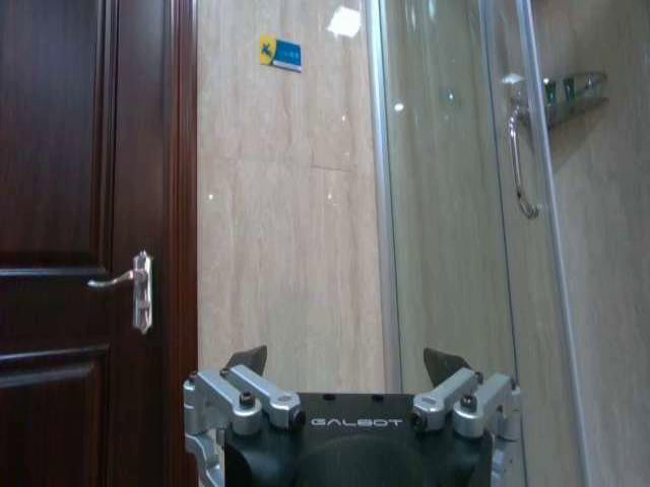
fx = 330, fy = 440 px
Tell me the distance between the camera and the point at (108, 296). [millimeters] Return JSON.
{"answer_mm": 754}
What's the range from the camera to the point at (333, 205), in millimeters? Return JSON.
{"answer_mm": 894}
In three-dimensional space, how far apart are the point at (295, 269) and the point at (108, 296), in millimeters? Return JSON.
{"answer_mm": 432}
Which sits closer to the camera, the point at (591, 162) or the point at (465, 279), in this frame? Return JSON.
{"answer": "point at (465, 279)"}
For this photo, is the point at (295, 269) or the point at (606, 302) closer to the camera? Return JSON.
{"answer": "point at (295, 269)"}
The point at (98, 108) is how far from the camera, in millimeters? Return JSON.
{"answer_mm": 781}
